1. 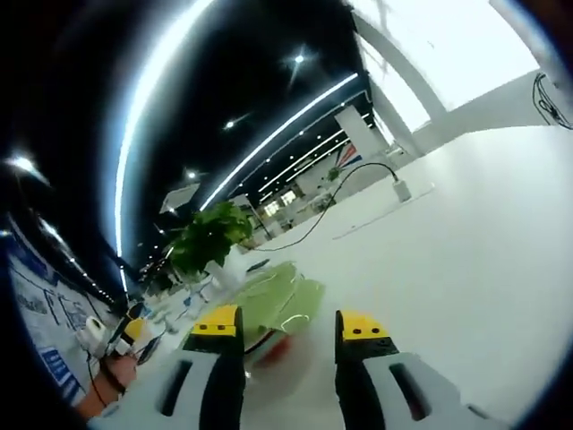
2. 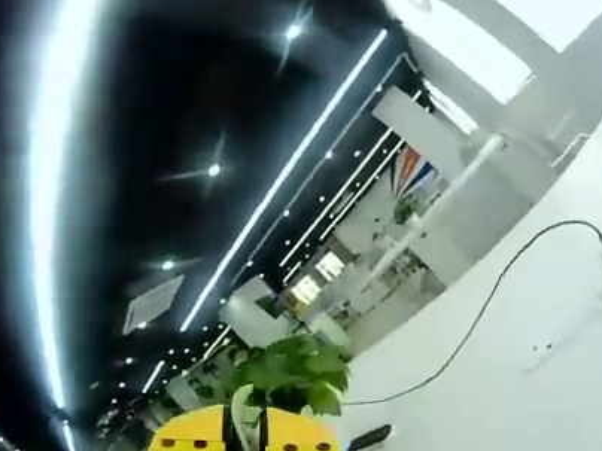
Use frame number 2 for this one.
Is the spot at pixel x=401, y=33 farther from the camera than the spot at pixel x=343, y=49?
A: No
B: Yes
B
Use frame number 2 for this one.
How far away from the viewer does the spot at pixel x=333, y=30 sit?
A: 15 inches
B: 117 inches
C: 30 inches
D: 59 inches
B
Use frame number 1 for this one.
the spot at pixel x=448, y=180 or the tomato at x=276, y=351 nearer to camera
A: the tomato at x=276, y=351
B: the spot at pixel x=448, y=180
A
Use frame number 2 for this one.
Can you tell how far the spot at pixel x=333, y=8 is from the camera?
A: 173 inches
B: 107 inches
B
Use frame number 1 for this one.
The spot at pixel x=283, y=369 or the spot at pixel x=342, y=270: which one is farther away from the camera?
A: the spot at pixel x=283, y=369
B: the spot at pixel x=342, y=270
B
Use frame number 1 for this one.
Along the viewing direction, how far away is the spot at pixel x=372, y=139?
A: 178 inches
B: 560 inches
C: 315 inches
A
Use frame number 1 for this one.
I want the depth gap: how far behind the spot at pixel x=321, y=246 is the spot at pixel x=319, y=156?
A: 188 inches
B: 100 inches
A
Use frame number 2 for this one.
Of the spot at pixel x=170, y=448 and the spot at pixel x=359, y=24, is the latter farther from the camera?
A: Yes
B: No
A
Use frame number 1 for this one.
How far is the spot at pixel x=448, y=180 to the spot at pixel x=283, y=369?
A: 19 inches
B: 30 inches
A
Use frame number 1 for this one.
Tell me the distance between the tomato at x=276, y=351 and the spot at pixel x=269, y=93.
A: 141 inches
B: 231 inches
A
